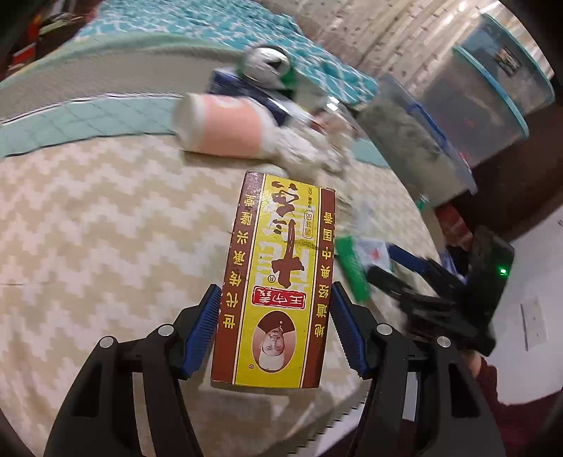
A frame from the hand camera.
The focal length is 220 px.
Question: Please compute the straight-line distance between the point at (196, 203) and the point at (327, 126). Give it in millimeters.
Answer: About 196 millimeters apart.

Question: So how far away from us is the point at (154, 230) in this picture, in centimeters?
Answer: Maybe 13.1 centimeters.

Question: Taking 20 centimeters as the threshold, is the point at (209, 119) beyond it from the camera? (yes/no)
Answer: No

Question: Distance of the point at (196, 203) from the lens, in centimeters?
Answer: About 15.7 centimeters.

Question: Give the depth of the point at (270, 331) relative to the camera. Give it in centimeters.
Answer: Approximately 9.9 centimeters.

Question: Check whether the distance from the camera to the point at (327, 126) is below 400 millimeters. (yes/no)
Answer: Yes

